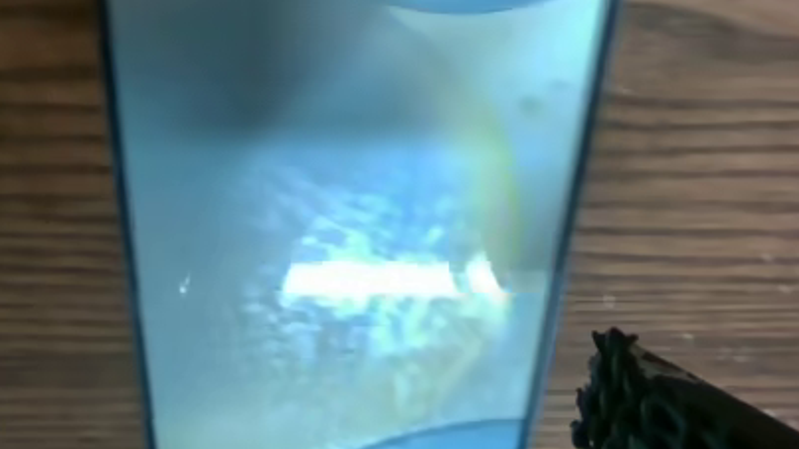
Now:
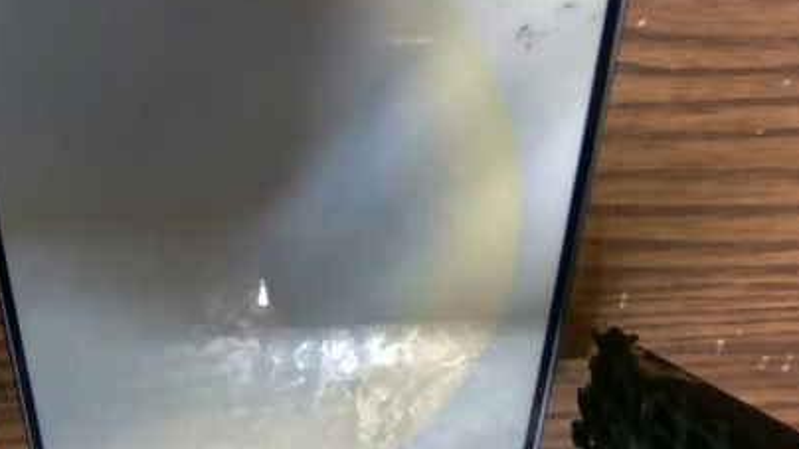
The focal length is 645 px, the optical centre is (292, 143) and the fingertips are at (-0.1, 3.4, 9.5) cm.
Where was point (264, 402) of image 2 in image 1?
[322, 373]
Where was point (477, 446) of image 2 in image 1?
[489, 412]
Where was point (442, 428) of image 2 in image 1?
[461, 397]
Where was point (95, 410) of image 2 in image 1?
[191, 373]
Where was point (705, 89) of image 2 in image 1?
[673, 141]
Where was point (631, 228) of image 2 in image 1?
[615, 245]
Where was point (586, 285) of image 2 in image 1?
[577, 289]
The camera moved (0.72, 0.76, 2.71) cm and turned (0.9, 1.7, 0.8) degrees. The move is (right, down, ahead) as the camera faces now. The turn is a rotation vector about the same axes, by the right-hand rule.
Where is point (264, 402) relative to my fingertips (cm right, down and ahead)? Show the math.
In image 1: (322, 373)
Lens distortion: small
Corrected for the turn = (322, 373) rotated by (-0.9, -1.7, -0.8) degrees = (306, 384)
Shift in x = 306 - 264 = 42 px
Pixels from centre = 306 - 292 = 14 px
Depth = (focal length * move right - pixels from centre * move ahead) / shift = (645 * 0.72 - 14 * 2.71) / 42 = (464.4 - 37.94) / 42 = 426.46 / 42 = 10.2 cm
Right of the camera = (x - centre x) * depth / focal length = (264 - 292) * 10.2 / 645 = -0.4 cm
Down from the camera = (y - centre y) * depth / focal length = (402 - 143) * 10.2 / 645 = 4.1 cm
Offset = (right, down, depth) - fingertips = (-0.4, 4.1, 10.2) - (-0.1, 3.4, 9.5) = (-0.3, 0.7, 0.7) cm
If I closed now, would that point be between the fingertips? yes
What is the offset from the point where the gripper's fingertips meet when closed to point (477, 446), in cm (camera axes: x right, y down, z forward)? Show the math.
In image 1: (489, 412)
Lens distortion: small
Corrected for the turn = (489, 412) rotated by (-0.9, -1.7, -0.8) degrees = (473, 419)
Shift in y = 419 - 446 = -27 px
Pixels from centre = 419 - 143 = 276 px
Depth = (focal length * move down - pixels from centre * move ahead) / shift = (645 * 0.76 - 276 * 2.71) / (-27) = (490.2 - 747.96) / (-27) = -257.76 / (-27) = 9.5 cm
Right of the camera = (x - centre x) * depth / focal length = (477 - 292) * 9.5 / 645 = 2.7 cm
Down from the camera = (y - centre y) * depth / focal length = (446 - 143) * 9.5 / 645 = 4.5 cm
Offset = (right, down, depth) - fingertips = (2.7, 4.5, 9.5) - (-0.1, 3.4, 9.5) = (2.8, 1.1, 0.0) cm
If I closed now, would that point be between the fingertips? maybe
